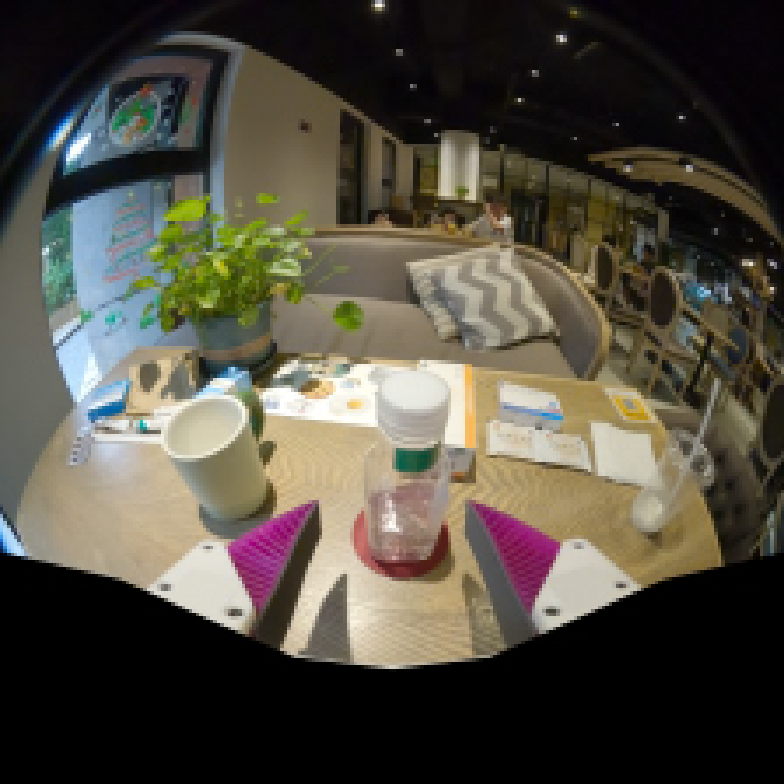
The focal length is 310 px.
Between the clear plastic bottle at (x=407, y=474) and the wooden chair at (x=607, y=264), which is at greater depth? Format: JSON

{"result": "wooden chair"}

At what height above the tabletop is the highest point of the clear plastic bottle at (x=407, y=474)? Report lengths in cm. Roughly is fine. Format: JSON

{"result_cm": 17}

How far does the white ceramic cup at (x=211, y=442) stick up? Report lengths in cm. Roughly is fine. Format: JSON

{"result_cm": 10}

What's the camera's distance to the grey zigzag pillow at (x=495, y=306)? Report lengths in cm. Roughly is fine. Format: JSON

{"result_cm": 103}

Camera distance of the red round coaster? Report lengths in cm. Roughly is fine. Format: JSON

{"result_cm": 24}

